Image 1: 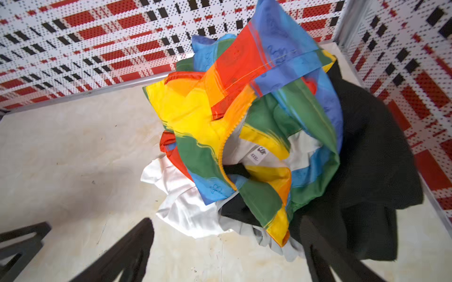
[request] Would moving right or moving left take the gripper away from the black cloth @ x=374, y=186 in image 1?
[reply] Left
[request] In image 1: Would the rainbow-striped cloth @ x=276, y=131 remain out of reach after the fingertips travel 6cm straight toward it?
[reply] Yep
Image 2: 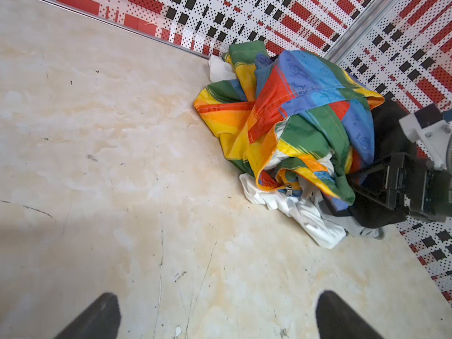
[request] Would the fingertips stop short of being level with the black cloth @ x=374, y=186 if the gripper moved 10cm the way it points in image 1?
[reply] Nope
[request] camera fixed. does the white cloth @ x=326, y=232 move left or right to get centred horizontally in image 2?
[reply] Left
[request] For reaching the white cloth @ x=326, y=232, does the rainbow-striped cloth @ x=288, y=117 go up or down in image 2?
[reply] Down
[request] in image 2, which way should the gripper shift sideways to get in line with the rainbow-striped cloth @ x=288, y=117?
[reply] Right
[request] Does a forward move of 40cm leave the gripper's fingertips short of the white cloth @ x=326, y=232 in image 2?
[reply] Nope
